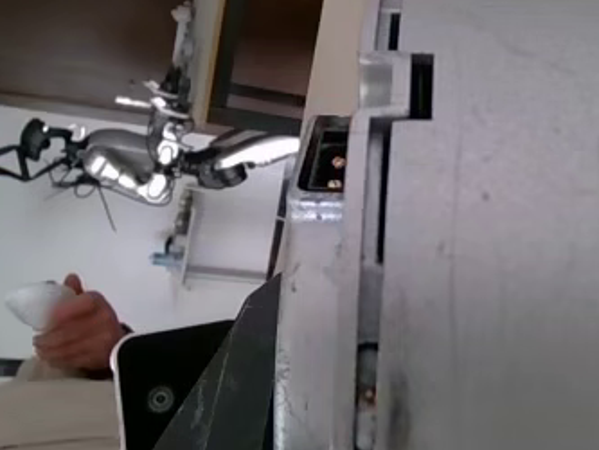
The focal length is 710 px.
The camera is separated from the surface at (x=547, y=119) by 6.3 centimetres.
Comparing how far the surface at (x=153, y=391) and the surface at (x=511, y=398) are from the camera, the nearer is the surface at (x=511, y=398).
The vector from the surface at (x=441, y=121) to the surface at (x=578, y=54) has a length of 1.7 centimetres.
The distance from the surface at (x=536, y=207) to the surface at (x=511, y=398) is 1.6 centimetres.
The camera sees the surface at (x=578, y=54) at a depth of 6.8 centimetres.
Straight-line distance, the surface at (x=544, y=65) to the surface at (x=547, y=119): 0.7 centimetres.
